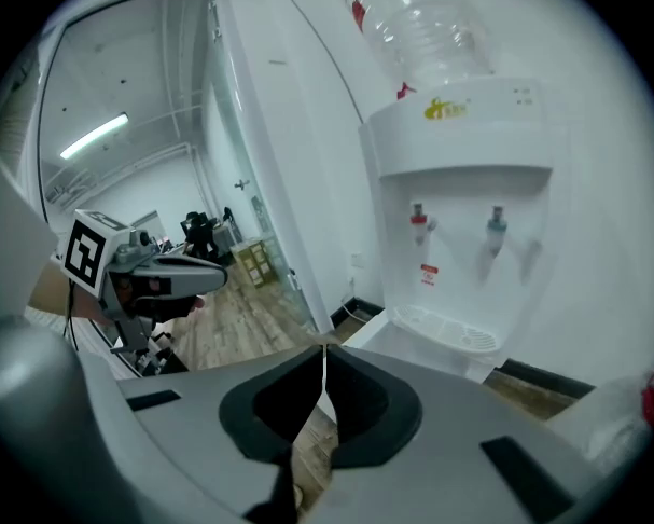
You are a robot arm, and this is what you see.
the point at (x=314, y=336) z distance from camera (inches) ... 37
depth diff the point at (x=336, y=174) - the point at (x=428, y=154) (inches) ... 19
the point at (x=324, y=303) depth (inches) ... 35
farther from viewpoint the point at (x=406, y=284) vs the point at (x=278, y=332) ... point at (x=278, y=332)
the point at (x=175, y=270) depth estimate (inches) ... 6
